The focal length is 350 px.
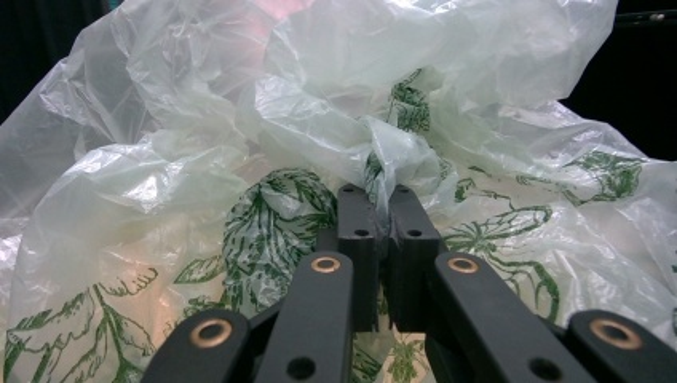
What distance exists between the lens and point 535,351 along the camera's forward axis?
0.170 feet

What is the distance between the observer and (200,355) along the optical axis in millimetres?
53

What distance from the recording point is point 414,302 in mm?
83

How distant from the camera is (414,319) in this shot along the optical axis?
84mm

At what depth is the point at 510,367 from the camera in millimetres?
49

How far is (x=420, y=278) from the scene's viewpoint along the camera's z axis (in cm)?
8.2

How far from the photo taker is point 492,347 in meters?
0.053

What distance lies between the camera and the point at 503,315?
0.059 m

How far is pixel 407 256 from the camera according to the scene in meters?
0.081
